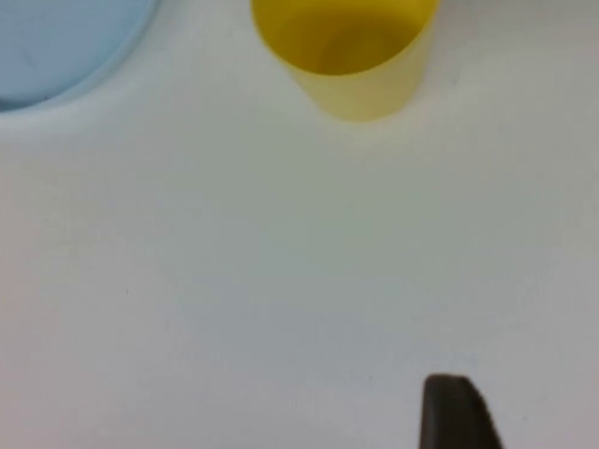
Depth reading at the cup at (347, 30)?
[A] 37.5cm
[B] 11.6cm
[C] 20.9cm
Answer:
[A] 37.5cm
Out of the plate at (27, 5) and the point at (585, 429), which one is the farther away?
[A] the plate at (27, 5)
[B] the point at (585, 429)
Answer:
[A] the plate at (27, 5)
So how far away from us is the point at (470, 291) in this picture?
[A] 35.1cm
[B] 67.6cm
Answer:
[A] 35.1cm
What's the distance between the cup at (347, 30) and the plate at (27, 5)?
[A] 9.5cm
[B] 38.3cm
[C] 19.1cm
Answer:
[C] 19.1cm
